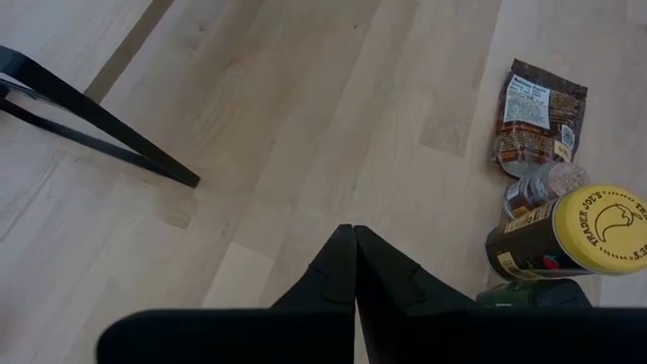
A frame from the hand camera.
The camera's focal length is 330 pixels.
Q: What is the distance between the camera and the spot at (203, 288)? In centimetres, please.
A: I'd say 27.5 cm.
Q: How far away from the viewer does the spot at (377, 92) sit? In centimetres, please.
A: It's 33.3 cm away.
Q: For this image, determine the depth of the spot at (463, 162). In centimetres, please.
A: 30.5 cm or so.
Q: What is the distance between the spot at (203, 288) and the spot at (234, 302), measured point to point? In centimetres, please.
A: I get 2.9 cm.
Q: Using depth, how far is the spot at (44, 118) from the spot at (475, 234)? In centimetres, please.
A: Approximately 44.0 cm.
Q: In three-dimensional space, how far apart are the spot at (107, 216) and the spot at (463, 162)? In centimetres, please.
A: My estimate is 33.3 cm.
